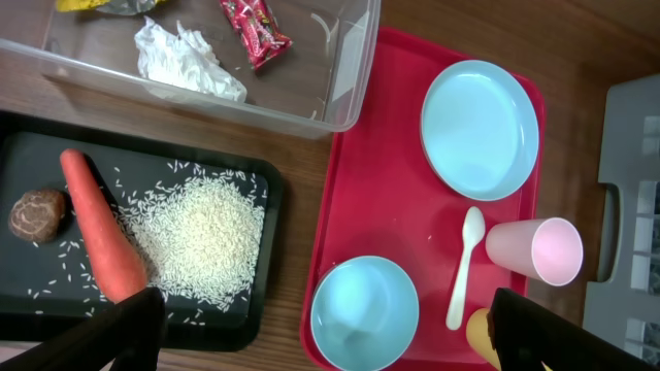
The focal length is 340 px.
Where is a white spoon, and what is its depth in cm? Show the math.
Pixel: (475, 223)
Edges: (455, 330), (477, 209)
Apparent size = √((477 - 455)² + (330 - 209)²) = 123 px
Physical size ≈ 15.7 cm
Distance = focal length · physical size / apparent size = 340 · 15.7 / 123 = 43.4 cm
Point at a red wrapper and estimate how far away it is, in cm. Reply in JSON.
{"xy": [249, 14], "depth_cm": 35.0}
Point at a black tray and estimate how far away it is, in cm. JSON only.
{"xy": [35, 138], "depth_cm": 31.2}
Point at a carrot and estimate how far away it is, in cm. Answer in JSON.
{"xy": [118, 267], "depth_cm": 29.3}
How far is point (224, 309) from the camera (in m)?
0.347
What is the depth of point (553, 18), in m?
0.515
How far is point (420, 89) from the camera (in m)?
0.434
